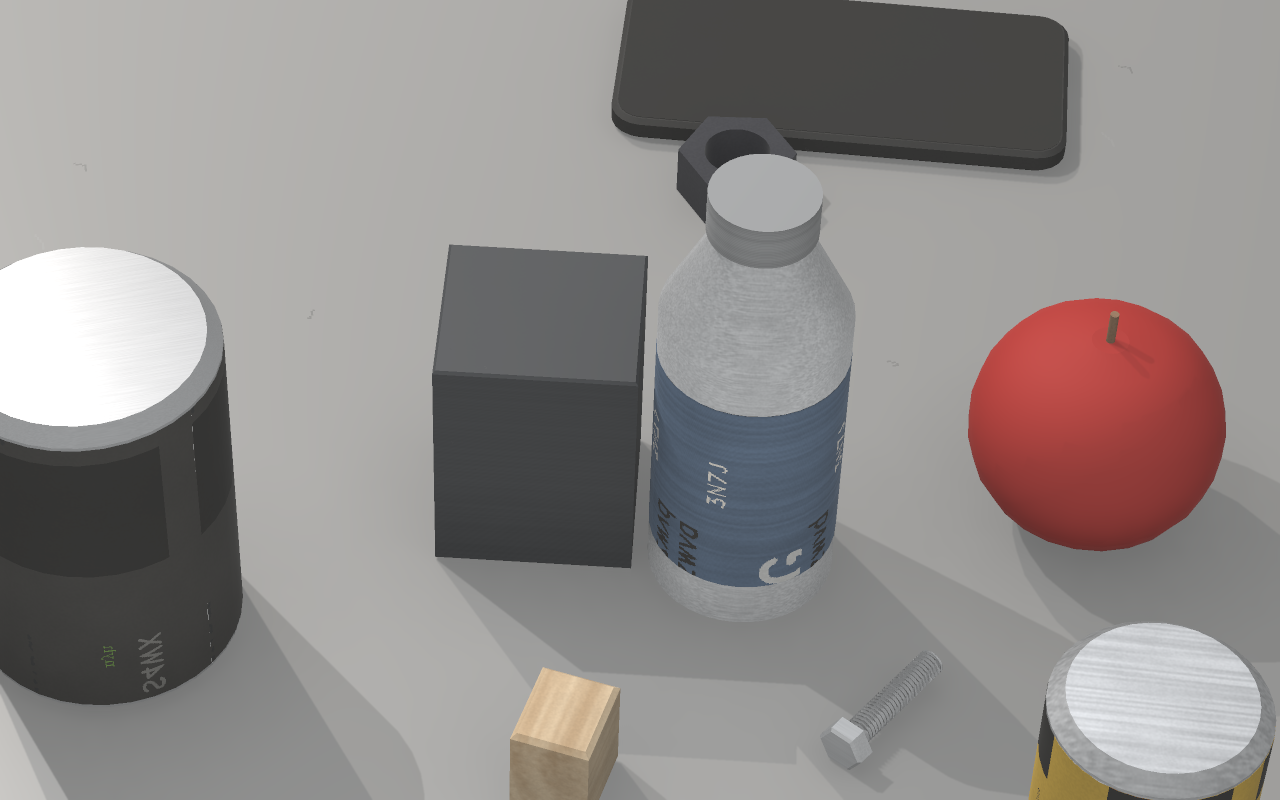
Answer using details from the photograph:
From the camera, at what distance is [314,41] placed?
1.207m

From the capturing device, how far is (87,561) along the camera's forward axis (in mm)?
961

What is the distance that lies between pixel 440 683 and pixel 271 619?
0.053 meters

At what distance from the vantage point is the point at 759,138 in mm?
1156

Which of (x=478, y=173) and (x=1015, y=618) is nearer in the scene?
(x=1015, y=618)

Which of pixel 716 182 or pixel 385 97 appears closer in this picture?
pixel 716 182

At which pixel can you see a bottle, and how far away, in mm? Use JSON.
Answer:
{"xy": [750, 400], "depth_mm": 972}

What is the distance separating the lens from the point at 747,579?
102.3cm

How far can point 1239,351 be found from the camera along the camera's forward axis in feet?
3.667

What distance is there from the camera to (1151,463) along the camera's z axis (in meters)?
1.015

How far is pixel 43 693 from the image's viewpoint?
1003 mm

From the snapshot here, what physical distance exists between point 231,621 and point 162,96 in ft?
0.772

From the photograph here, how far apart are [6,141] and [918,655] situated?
350mm

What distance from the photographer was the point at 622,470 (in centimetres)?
101.9

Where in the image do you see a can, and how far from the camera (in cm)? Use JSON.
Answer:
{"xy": [113, 479], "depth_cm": 94.1}

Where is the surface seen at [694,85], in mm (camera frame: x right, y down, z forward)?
(18, -101, 1184)

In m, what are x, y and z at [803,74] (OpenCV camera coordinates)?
(0.053, -0.105, 1.189)

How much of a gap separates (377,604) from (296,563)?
2.8 centimetres

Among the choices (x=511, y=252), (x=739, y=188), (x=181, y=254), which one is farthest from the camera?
(x=181, y=254)
